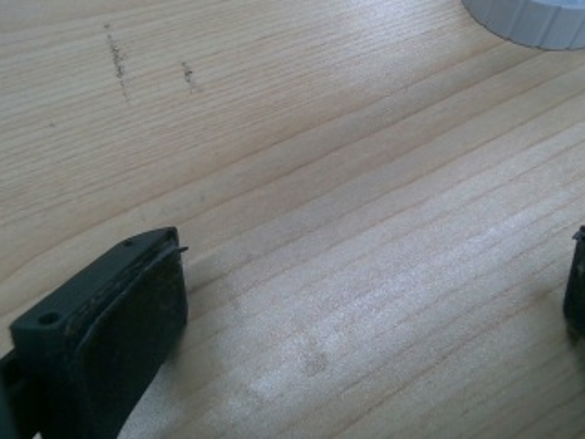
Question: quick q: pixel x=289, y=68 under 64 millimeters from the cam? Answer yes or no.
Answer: No

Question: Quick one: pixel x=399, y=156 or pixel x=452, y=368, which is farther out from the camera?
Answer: Pixel x=399, y=156

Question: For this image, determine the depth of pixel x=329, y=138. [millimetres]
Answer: 121 millimeters

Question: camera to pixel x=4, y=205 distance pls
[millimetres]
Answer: 121 millimeters

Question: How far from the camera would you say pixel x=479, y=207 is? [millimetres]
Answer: 105 millimeters

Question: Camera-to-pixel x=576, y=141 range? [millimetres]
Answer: 111 millimeters

